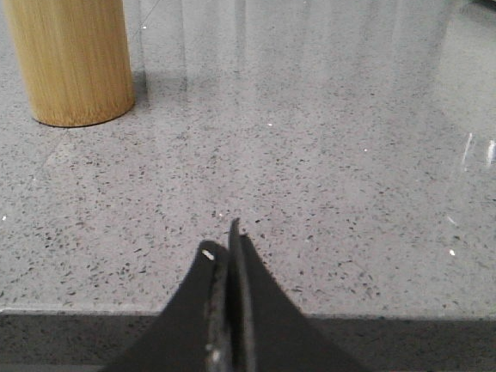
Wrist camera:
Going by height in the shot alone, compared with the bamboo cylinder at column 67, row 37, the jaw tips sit lower.
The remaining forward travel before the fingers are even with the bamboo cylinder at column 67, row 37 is 19.0 centimetres.
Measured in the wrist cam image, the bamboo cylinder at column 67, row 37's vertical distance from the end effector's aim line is 4.6 centimetres up.
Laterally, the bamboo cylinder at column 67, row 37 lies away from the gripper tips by 10.3 centimetres left.
